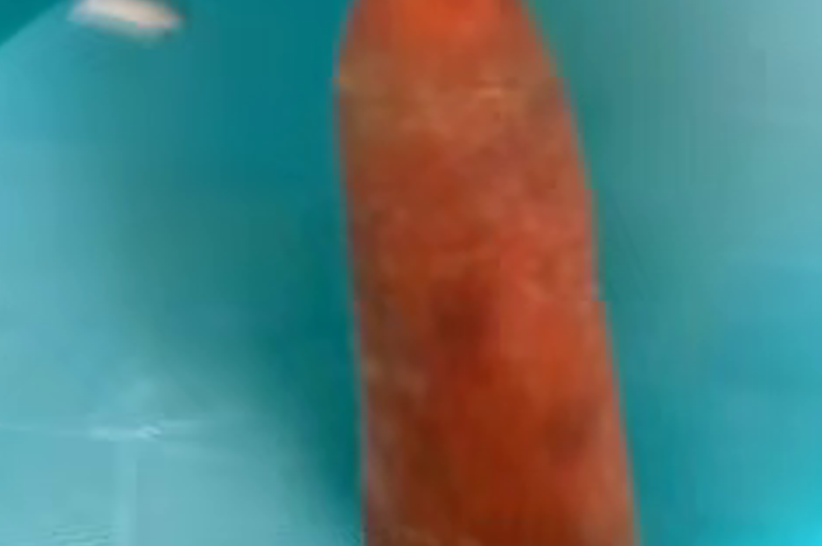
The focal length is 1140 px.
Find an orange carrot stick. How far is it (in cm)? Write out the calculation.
Location: (494, 484)
Edge pixels: (363, 372), (611, 361)
Size in the image = √((611 - 363)² + (372 - 361)²) = 248 px
Real size ≈ 1.8 cm
Depth = focal length · real size / size in the image = 1140 · 1.8 / 248 = 8.3 cm
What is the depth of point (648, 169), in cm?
9.4
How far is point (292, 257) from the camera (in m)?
0.095
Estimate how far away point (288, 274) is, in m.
0.096
